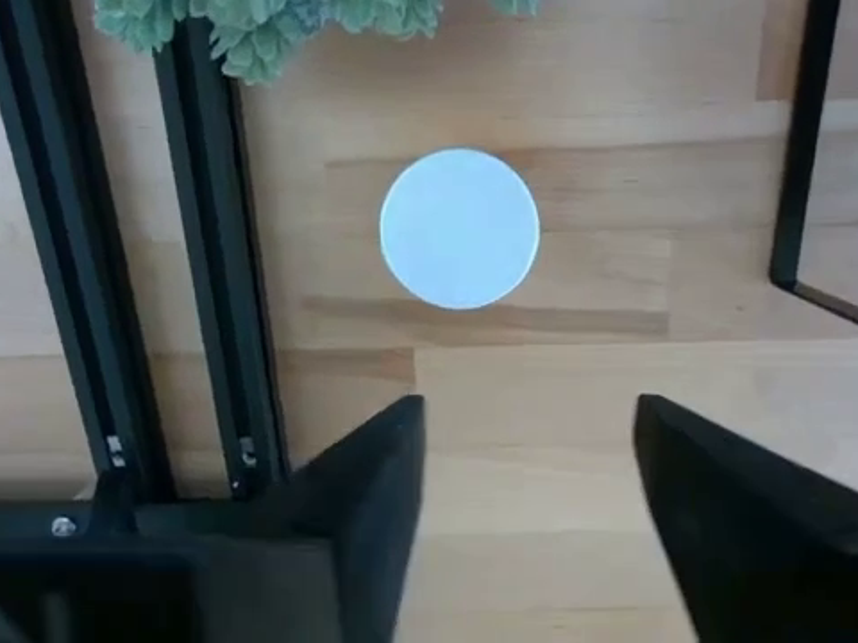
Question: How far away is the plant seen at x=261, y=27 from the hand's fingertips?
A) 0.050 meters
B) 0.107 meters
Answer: B

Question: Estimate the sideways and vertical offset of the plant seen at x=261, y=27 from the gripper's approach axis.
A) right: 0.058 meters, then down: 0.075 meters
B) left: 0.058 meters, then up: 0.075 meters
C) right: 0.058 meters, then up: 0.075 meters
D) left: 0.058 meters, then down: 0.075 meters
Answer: B

